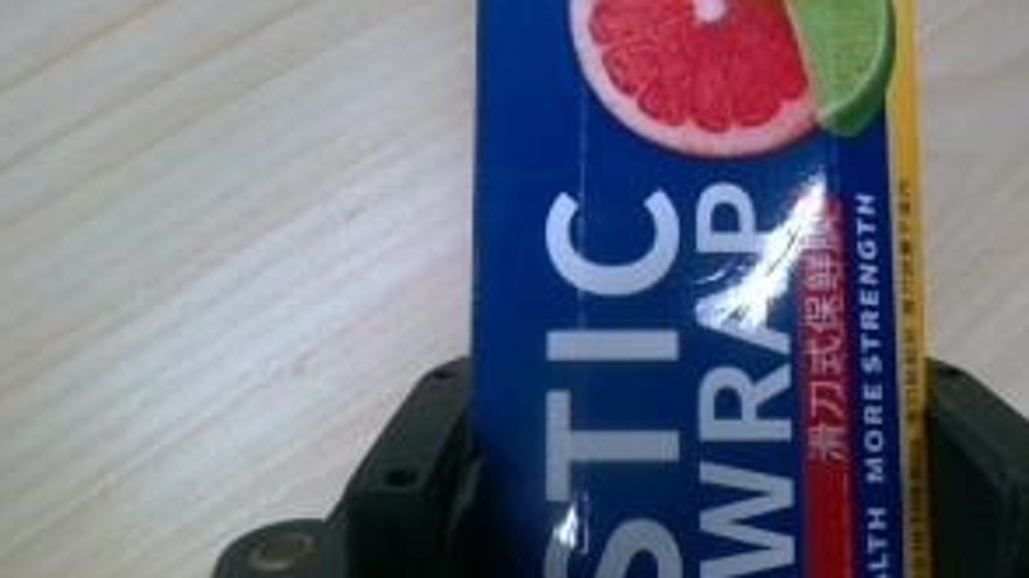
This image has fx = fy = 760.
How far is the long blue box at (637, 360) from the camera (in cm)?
8.7
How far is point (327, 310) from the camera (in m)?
0.17
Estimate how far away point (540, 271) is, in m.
0.09
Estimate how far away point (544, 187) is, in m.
0.09
